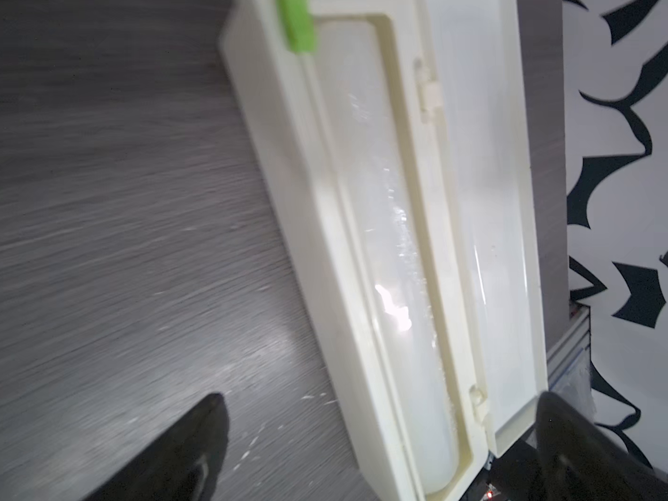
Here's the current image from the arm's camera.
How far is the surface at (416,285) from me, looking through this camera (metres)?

0.194 m

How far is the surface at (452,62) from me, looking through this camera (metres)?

0.169 m

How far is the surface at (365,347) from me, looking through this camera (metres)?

0.174 m

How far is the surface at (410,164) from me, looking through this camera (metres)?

0.170 m

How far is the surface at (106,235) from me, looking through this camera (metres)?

0.180 m

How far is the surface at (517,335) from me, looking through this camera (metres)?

0.244 m

